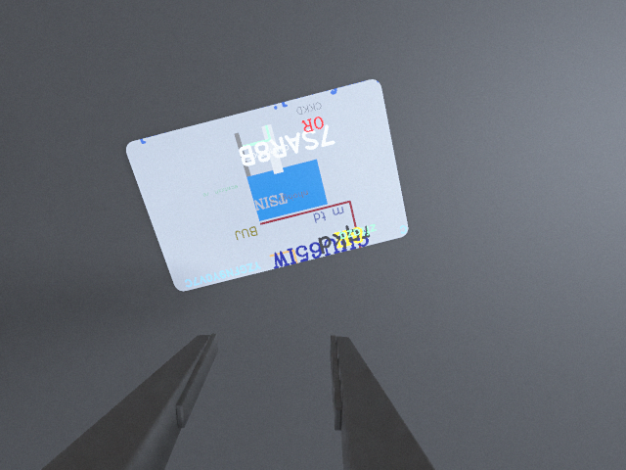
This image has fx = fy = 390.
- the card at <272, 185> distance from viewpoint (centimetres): 13.1
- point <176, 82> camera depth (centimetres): 12.3
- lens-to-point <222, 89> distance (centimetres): 12.4
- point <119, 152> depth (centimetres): 12.8
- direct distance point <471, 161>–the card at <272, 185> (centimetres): 6.9
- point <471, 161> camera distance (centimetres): 13.3
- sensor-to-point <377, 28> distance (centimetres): 12.1
